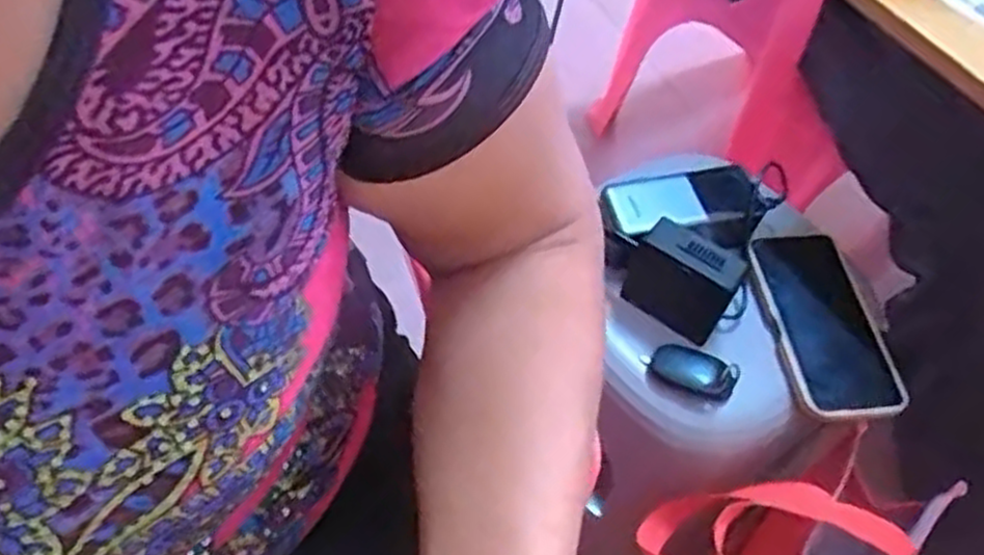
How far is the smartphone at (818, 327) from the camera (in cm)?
62.9
